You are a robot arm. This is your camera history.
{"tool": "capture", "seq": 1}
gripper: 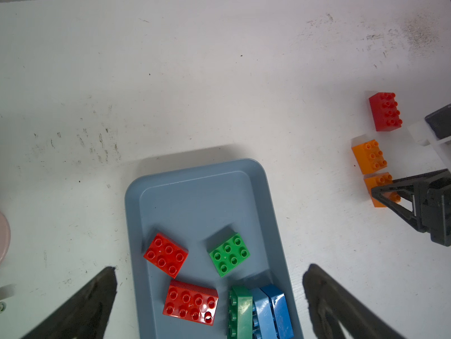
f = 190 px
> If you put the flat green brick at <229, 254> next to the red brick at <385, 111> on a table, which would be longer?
red brick
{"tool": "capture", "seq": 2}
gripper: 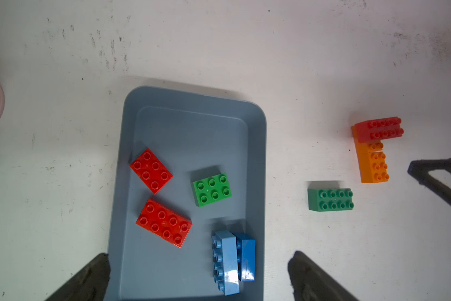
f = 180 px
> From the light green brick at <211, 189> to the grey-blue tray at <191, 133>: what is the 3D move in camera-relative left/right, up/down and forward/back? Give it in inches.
left by 1.1; up by 2.9; forward by 1.0
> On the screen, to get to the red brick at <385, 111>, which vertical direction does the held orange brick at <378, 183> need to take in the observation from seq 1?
up
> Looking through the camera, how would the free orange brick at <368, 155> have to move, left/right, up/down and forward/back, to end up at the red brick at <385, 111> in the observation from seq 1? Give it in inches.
right by 2.0; up by 3.0; forward by 1.1
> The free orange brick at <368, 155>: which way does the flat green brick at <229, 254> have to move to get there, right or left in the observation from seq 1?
right
